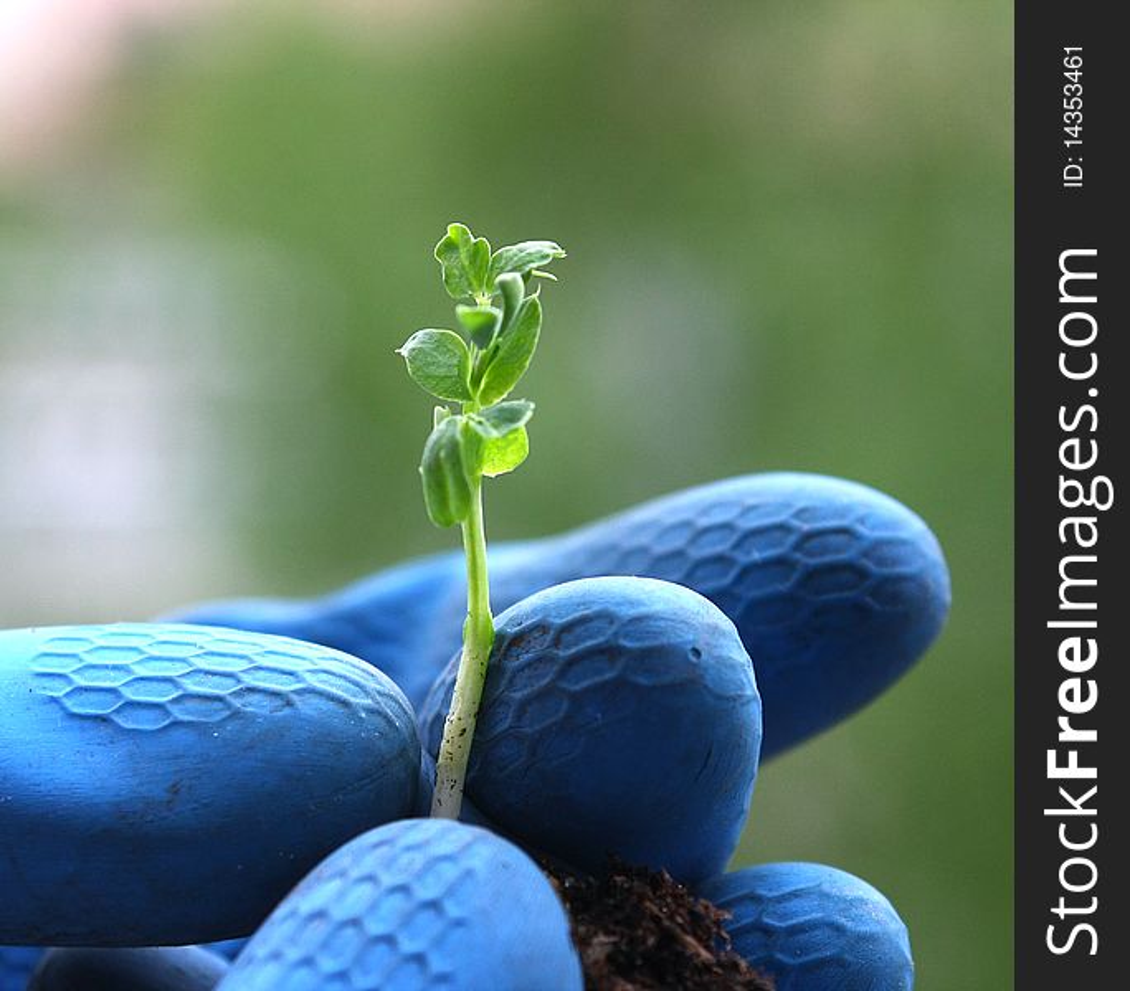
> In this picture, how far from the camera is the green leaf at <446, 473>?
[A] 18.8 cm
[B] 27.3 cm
A
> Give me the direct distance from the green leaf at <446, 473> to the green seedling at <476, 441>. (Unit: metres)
0.004 m.
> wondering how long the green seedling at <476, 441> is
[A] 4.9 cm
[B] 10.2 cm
A
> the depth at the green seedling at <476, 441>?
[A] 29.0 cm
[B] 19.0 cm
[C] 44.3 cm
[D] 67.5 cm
B
